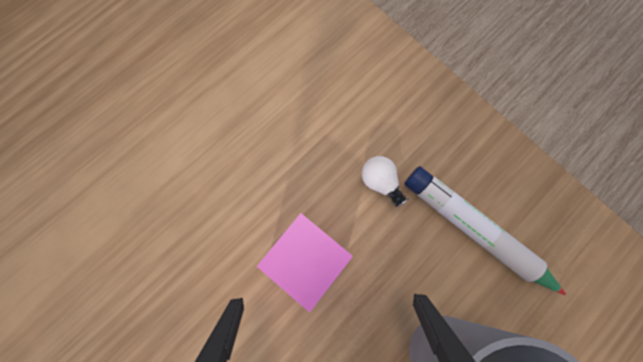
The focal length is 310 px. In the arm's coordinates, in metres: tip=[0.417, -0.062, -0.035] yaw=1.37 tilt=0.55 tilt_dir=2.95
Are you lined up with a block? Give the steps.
Block: pixel (304, 261)
Going straight down, the gripper lands at: (325, 284)
Gap right in the image: about -0.013 m
Gap up in the image: about 0.018 m
Image right, in the arm's axes = (cos(yaw), sin(yaw)) = (cos(1.37), sin(1.37)) = (0.199, 0.980)
Image up, in the arm's axes = (-sin(yaw), cos(yaw)) = (-0.980, 0.199)
Move = gap right * image right + gap up * image up = -0.013 * (0.199, 0.980) + 0.018 * (-0.980, 0.199) = (-0.020, -0.009) m
New position = tip + move = (0.417, -0.062) + (-0.020, -0.009) = (0.397, -0.071) m
Length of the move = sqrt((-0.020)^2 + (-0.009)^2) = 0.022 m
Lined up (within 0.02 m)? 0.022 >= 0.02, so no
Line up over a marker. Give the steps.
Marker: pixel (481, 229)
Going straight down, the gripper lands at: (325, 284)
Gap right in the image: about 0.106 m
Gap up in the image: about 0.035 m
Image right, in the arm's axes = (cos(yaw), sin(yaw)) = (cos(1.37), sin(1.37)) = (0.199, 0.980)
Image up, in the arm's axes = (-sin(yaw), cos(yaw)) = (-0.980, 0.199)
Move = gap right * image right + gap up * image up = 0.106 * (0.199, 0.980) + 0.035 * (-0.980, 0.199) = (-0.013, 0.111) m
New position = tip + move = (0.417, -0.062) + (-0.013, 0.111) = (0.404, 0.049) m
Length of the move = sqrt((-0.013)^2 + 0.111^2) = 0.112 m
Lined up to begin with (within 0.02 m)? 0.112 >= 0.02, so no
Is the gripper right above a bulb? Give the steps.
Bulb: pixel (383, 179)
Going straight down, the gripper lands at: (325, 284)
Gap right in the image: about 0.040 m
Gap up in the image: about 0.069 m
Image right, in the arm's axes = (cos(yaw), sin(yaw)) = (cos(1.37), sin(1.37)) = (0.199, 0.980)
Image up, in the arm's axes = (-sin(yaw), cos(yaw)) = (-0.980, 0.199)
Move = gap right * image right + gap up * image up = 0.040 * (0.199, 0.980) + 0.069 * (-0.980, 0.199) = (-0.060, 0.053) m
New position = tip + move = (0.417, -0.062) + (-0.060, 0.053) = (0.357, -0.009) m
Length of the move = sqrt((-0.060)^2 + 0.053^2) = 0.080 m
Lined up (within 0.02 m)? 0.080 >= 0.02, so no
